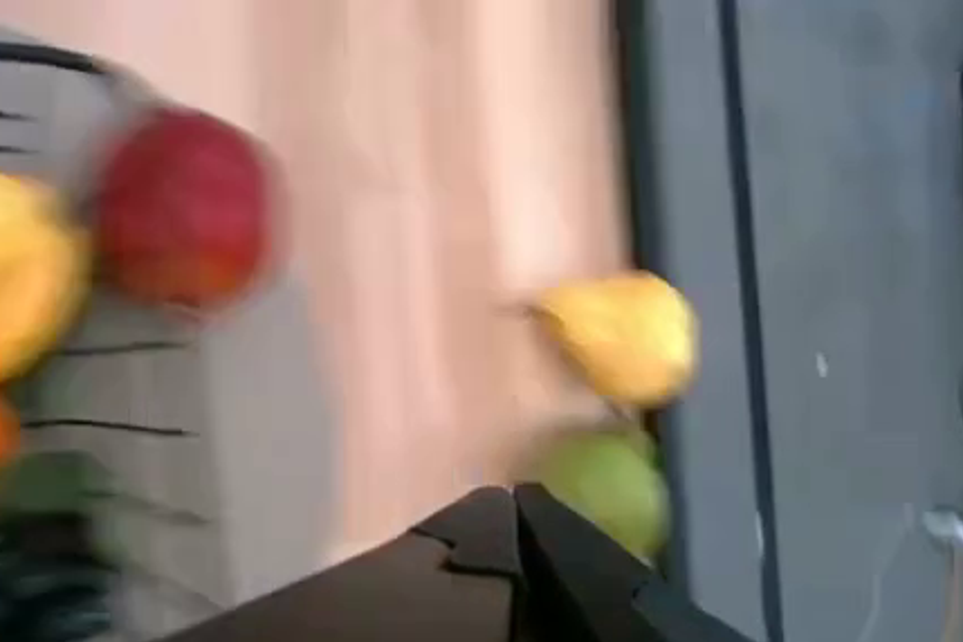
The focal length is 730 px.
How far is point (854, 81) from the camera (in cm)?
195.8
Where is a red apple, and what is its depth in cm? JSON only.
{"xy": [182, 194], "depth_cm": 22.8}
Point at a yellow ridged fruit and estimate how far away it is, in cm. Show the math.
Location: (622, 324)
Endpoints: (592, 282), (676, 396)
Size in pixels = √((676 − 592)² + (396 − 282)²) = 142 px
True size ≈ 7.7 cm
Depth = focal length × true size ÷ size in pixels = 730 × 7.7 ÷ 142 = 39.6 cm
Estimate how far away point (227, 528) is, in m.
0.325
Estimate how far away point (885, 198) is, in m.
2.059
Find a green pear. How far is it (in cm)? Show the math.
Location: (598, 472)
Endpoints: (561, 436), (667, 515)
Size in pixels = √((667 − 561)² + (515 − 436)²) = 132 px
True size ≈ 6.7 cm
Depth = focal length × true size ÷ size in pixels = 730 × 6.7 ÷ 132 = 37.1 cm
